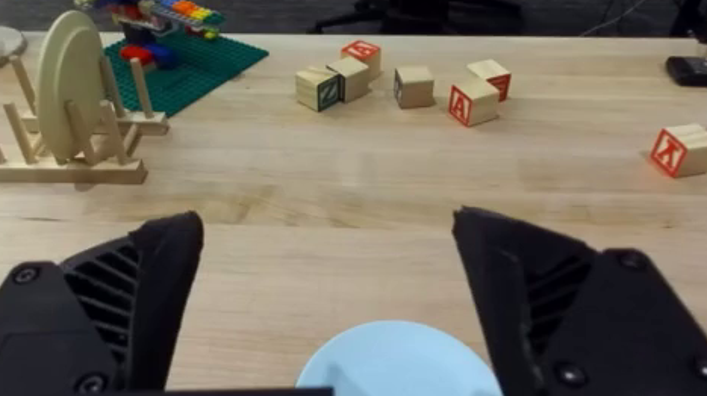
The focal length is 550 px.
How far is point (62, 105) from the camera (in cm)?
39.6
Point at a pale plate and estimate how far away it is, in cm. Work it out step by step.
Location: (70, 76)
Edges: (71, 11), (71, 157)
Size in the image = 157 − 11 = 146 px
Real size ≈ 10.9 cm
Distance = focal length × real size ÷ size in the image = 550 × 10.9 ÷ 146 = 41.1 cm
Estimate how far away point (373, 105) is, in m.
0.525
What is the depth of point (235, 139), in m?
0.486
